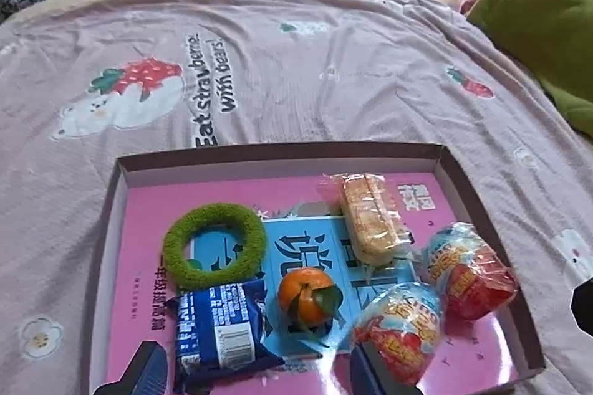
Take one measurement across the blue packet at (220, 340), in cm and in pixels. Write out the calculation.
Physical size ≈ 5.7 cm
Edge pixels: (210, 288), (228, 378)
Size in the image = √((228 - 210)² + (378 - 288)²) = 92 px
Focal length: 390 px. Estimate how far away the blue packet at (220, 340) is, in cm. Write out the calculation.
Distance from the camera = focal length × physical size / size in the image = 390 × 5.7 / 92 = 24.2 cm
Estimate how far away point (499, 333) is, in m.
0.243
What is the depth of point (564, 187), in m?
0.339
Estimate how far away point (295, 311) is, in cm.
23.0
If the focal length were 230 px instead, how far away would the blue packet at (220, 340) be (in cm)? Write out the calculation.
Distance from the camera = focal length × physical size / size in the image = 230 × 5.7 / 92 = 14.2 cm
